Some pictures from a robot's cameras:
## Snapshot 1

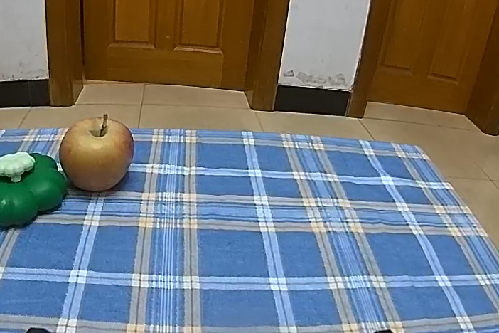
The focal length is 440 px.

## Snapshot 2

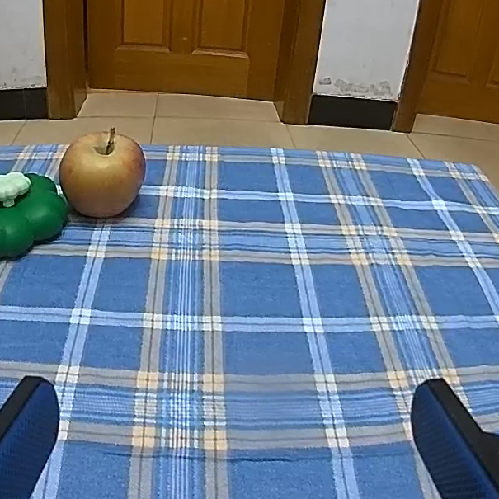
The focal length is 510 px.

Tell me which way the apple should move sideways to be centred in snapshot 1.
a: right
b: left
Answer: a
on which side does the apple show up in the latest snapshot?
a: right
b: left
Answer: b
